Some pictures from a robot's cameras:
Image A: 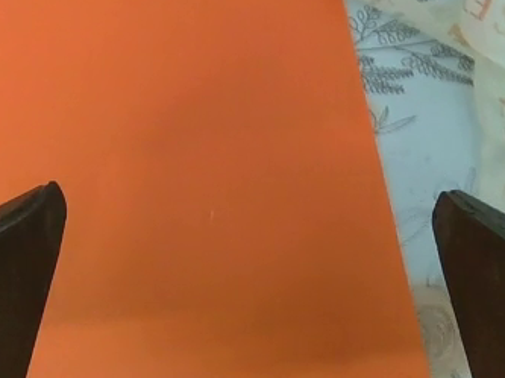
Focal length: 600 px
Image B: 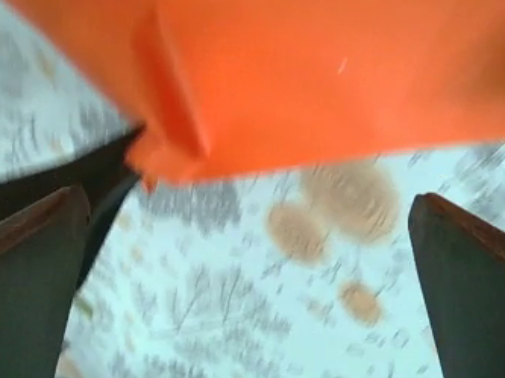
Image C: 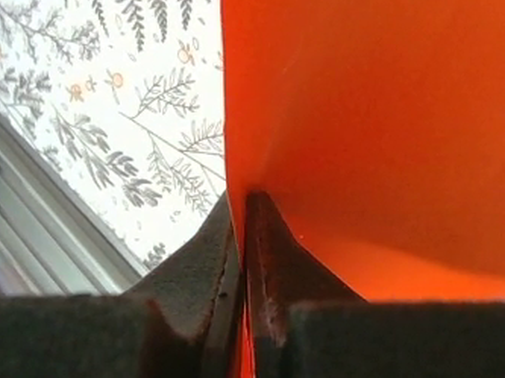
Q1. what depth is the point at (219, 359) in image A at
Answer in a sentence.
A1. In camera coordinates, the point at (219, 359) in image A has a depth of 17.9 cm.

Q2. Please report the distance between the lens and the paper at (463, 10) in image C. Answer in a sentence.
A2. The depth of the paper at (463, 10) in image C is 17.0 cm.

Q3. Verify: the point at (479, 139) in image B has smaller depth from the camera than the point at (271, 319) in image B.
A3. Yes.

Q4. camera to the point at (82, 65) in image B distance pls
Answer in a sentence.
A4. The depth at the point at (82, 65) in image B is 28.0 cm.

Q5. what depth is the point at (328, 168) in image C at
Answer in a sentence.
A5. In camera coordinates, the point at (328, 168) in image C has a depth of 16.3 cm.

